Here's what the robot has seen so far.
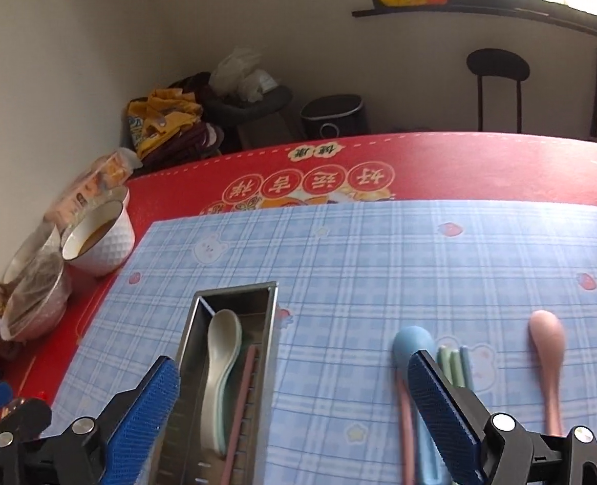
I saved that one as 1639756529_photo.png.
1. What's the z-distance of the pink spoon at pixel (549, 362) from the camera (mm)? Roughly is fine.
192 mm
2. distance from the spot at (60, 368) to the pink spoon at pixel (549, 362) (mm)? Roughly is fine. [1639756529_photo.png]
609 mm
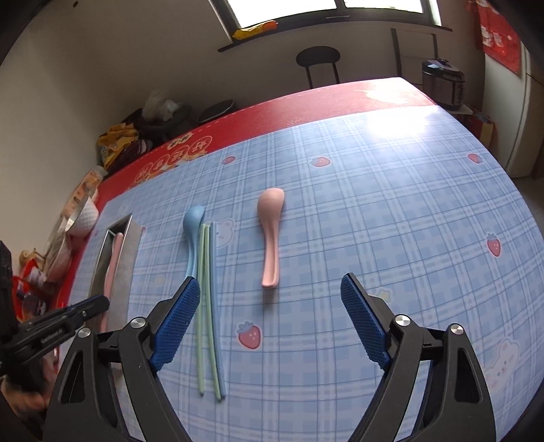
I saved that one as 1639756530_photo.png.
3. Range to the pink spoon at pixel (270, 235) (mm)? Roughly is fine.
242 mm
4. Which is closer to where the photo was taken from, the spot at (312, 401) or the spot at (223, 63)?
the spot at (312, 401)
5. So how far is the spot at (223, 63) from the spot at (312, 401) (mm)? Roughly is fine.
1381 mm
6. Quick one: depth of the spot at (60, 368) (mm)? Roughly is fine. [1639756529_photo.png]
354 mm
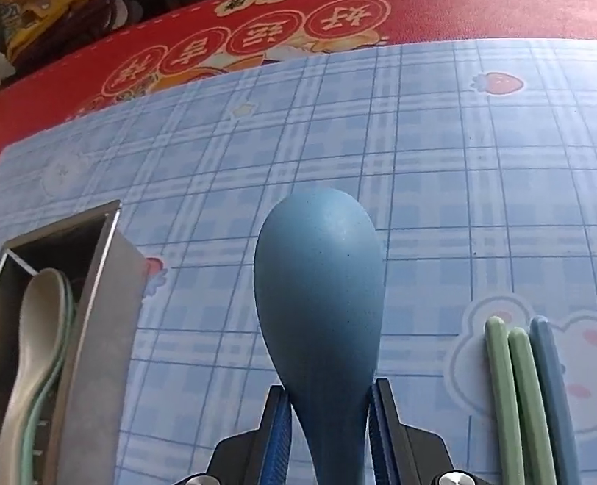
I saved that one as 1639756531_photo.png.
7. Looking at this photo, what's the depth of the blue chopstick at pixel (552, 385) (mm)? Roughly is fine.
126 mm
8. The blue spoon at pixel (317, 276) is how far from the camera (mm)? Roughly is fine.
103 mm
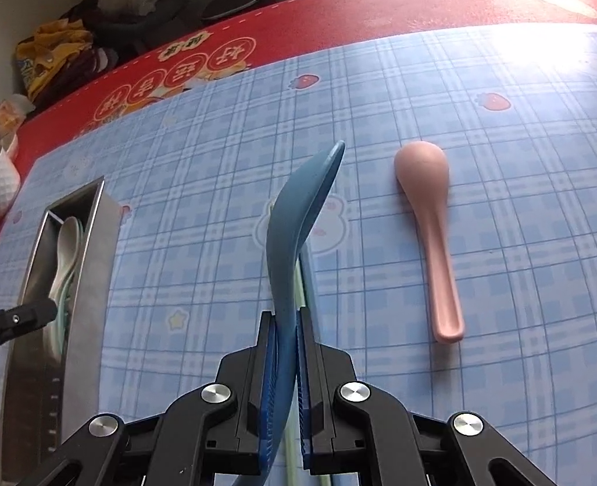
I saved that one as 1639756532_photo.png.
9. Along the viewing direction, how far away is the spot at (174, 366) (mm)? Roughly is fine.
218 mm
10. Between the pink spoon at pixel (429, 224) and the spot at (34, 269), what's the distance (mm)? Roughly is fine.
338 mm
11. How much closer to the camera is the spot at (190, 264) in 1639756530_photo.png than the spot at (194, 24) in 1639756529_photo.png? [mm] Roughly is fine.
777 mm
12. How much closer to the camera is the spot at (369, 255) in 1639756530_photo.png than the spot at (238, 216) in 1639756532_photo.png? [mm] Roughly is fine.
73 mm
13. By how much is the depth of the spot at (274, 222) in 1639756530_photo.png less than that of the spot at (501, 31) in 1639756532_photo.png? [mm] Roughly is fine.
41 mm
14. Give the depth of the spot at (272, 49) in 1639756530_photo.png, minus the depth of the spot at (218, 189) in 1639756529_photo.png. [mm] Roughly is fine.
303 mm
